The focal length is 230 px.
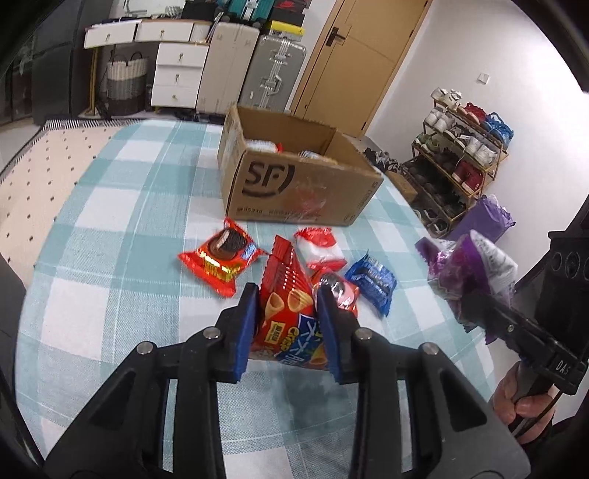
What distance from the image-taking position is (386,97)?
2.531 meters

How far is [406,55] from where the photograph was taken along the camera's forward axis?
6.596 ft

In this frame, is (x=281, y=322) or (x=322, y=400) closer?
(x=281, y=322)

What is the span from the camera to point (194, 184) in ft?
1.165

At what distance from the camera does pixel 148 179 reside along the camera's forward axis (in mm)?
320

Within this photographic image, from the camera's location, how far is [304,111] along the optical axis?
2.406 m

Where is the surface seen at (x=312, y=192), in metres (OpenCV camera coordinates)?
(0.033, -0.061, 0.323)

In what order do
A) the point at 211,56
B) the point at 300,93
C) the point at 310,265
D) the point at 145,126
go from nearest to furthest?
the point at 310,265 < the point at 145,126 < the point at 211,56 < the point at 300,93

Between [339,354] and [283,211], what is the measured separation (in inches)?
11.08

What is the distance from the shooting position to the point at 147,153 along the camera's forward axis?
0.367 meters

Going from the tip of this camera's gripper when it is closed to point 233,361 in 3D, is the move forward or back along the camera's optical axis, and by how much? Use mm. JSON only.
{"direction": "back", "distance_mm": 65}

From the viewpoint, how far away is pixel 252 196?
0.304 metres

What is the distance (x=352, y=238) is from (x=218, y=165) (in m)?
0.279

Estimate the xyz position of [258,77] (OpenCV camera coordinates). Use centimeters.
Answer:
(-24.4, -122.4, 145.7)

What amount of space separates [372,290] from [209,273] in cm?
21.8

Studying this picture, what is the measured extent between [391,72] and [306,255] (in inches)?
121.75

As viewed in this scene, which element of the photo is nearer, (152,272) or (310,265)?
(152,272)

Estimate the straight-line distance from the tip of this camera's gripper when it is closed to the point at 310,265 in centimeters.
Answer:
17.6

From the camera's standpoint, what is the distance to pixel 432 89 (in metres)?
1.847

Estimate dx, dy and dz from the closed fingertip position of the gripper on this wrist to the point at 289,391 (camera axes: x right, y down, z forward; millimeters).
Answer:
(0, 124, 58)

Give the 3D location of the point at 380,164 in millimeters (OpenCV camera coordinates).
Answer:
(927, -709, 2116)

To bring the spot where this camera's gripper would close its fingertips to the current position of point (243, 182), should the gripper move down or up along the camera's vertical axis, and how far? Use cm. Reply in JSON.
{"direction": "up", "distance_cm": 10.1}

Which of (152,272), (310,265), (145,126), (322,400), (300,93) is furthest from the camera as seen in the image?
(300,93)

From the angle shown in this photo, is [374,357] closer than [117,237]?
Yes

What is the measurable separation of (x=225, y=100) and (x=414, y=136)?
2.089 meters

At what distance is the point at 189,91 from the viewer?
4.825 feet

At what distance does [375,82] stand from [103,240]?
10.159 feet
